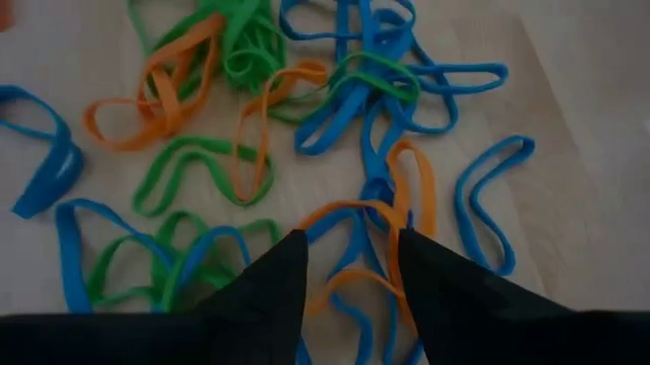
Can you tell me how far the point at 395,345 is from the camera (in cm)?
13.2

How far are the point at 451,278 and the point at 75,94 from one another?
17.7 centimetres

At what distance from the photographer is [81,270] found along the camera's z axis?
0.129 meters

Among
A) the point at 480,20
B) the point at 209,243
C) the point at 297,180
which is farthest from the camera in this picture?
the point at 480,20

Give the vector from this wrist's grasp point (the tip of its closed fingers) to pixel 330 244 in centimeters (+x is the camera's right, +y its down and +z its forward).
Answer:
(-0.9, 0.6, 3.2)

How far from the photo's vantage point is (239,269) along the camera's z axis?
133 millimetres

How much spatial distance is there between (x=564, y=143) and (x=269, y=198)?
0.149 metres

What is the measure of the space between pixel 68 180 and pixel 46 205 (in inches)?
0.50

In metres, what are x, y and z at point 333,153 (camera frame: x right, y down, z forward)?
(0.003, -0.015, 0.153)

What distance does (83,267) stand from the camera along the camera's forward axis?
0.428 feet

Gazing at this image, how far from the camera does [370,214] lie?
0.141 m

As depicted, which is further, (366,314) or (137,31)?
(137,31)

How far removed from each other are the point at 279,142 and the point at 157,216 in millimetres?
62

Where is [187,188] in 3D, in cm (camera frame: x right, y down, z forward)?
(-6.1, 0.1, 14.4)

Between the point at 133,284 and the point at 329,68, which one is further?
the point at 329,68

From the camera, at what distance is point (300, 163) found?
15.1 cm

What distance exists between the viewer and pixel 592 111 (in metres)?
0.172

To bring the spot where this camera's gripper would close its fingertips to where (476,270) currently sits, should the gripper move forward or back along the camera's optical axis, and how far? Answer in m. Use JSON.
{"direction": "back", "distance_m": 0.035}

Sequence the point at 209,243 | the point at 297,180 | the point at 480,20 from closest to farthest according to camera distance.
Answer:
the point at 209,243
the point at 297,180
the point at 480,20

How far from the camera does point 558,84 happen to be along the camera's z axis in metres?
0.175

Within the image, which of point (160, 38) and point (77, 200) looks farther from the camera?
point (160, 38)

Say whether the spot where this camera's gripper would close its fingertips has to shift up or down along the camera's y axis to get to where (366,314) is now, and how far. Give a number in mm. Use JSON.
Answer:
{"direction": "down", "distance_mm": 34}

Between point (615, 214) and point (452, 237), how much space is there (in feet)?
0.276

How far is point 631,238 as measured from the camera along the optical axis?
153mm

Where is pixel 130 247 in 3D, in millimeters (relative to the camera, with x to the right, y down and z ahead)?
(-81, 26, 134)

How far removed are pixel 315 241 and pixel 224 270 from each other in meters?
0.038

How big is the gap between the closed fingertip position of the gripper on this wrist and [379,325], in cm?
4.7
